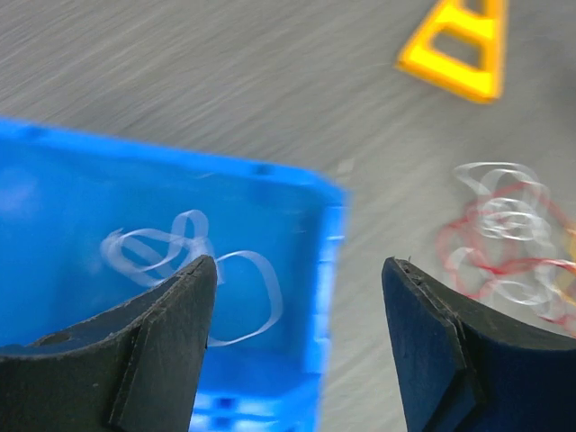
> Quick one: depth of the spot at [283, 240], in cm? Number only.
34.7
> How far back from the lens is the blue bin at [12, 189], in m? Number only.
0.264
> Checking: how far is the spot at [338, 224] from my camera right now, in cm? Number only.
29.9
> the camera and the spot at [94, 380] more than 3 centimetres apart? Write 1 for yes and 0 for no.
1
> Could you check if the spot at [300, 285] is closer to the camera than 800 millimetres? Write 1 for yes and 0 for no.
1
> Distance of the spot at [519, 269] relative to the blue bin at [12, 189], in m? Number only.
0.423
